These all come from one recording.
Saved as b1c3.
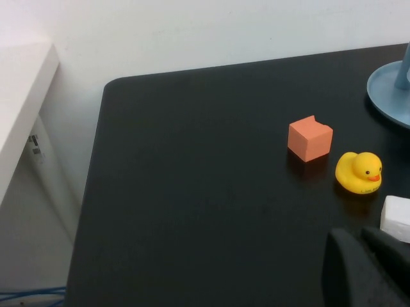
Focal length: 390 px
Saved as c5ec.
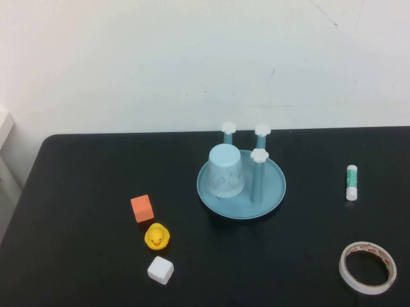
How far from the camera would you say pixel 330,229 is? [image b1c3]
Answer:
0.40 m or so.
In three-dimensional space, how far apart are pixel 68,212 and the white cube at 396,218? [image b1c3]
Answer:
Somewhere around 0.63 m.
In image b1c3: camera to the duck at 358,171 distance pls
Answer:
About 0.42 m.
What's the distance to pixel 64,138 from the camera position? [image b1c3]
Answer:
The camera is 0.77 m from pixel 64,138.
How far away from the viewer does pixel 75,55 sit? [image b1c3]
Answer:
I'd estimate 0.66 m.
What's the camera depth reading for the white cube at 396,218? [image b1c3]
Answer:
0.37 m.
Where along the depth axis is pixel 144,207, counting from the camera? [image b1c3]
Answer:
That's 0.44 m.
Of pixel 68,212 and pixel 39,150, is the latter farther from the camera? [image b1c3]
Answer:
no
